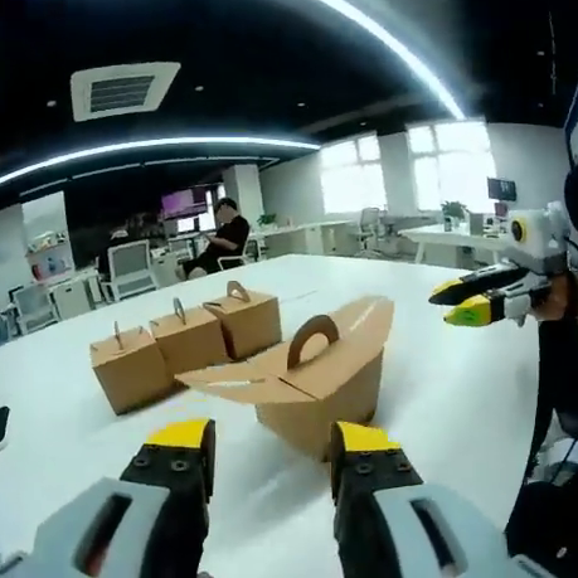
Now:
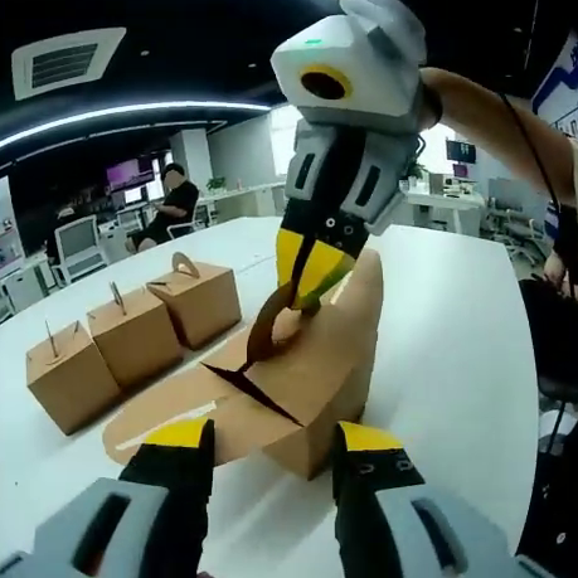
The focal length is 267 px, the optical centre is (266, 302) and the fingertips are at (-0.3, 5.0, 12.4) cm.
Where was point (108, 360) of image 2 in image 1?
[165, 358]
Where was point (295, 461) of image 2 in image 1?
[308, 443]
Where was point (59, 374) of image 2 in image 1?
[122, 363]
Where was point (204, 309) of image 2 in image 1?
[251, 328]
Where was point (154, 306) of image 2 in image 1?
[210, 320]
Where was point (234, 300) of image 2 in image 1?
[277, 324]
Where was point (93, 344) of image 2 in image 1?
[155, 343]
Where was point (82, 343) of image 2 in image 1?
[145, 341]
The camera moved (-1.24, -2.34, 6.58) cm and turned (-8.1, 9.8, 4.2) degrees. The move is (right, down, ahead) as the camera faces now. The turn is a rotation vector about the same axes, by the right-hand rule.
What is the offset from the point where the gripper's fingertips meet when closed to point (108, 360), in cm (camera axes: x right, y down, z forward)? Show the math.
In image 1: (165, 358)
Lens distortion: too large to triangulate
Depth ≈ 26.1 cm
Right of the camera ≈ -18.0 cm
Down from the camera ≈ 6.6 cm
From the fingertips = (right, down, depth) - fingertips = (-18.0, 6.6, 26.1) - (-0.3, 5.0, 12.4) = (-17.7, 1.6, 13.7) cm
Would closing now pinch that exact spot? no
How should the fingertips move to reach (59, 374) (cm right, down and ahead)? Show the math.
In image 1: (122, 363)
Lens distortion: too large to triangulate
Depth ≈ 20.9 cm
Right of the camera ≈ -21.6 cm
Down from the camera ≈ 7.5 cm
From the fingertips = (right, down, depth) - fingertips = (-21.6, 7.5, 20.9) - (-0.3, 5.0, 12.4) = (-21.3, 2.5, 8.5) cm
Would closing now pinch that exact spot? no
